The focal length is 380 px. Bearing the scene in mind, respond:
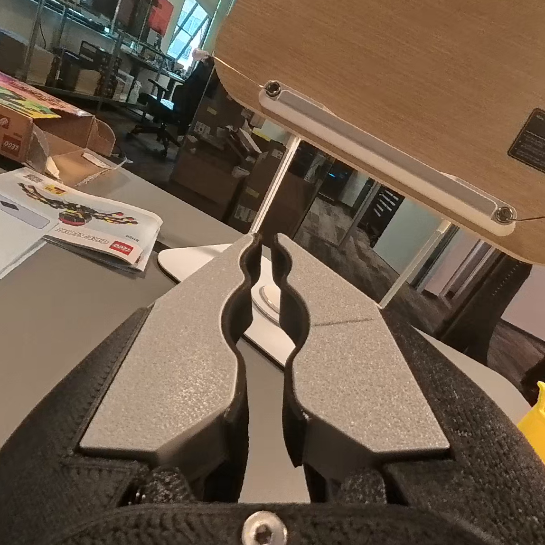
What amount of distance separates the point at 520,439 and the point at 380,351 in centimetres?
2.8

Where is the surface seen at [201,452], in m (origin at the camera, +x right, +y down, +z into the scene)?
(-0.013, 0.032, 0.069)

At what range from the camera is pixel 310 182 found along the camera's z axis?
277.5cm

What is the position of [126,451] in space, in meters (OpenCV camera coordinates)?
(-0.025, 0.030, 0.064)

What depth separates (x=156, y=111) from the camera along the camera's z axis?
12.856 ft

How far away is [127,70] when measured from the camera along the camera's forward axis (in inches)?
192.19

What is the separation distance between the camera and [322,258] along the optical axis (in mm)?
3485

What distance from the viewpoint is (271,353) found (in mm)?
285

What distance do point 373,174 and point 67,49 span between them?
503.1 cm

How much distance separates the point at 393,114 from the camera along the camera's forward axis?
296mm

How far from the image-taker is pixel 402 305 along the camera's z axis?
3307mm

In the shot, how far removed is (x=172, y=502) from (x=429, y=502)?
0.038m

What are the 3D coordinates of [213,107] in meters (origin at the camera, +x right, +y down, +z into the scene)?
(-0.579, -1.625, 3.744)

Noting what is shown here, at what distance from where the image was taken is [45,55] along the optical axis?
3205 millimetres

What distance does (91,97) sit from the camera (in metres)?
3.903
